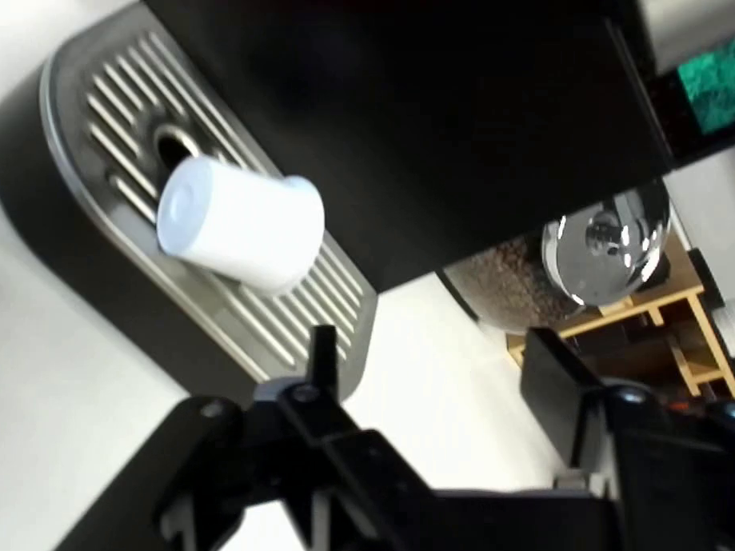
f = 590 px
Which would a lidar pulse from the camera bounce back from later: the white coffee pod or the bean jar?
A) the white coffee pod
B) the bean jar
B) the bean jar
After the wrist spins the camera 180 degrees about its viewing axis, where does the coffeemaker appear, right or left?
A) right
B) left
A) right
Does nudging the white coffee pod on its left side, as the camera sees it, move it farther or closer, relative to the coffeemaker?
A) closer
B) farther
B) farther
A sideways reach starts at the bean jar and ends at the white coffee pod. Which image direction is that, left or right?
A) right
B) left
B) left
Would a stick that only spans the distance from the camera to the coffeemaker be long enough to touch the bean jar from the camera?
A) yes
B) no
B) no
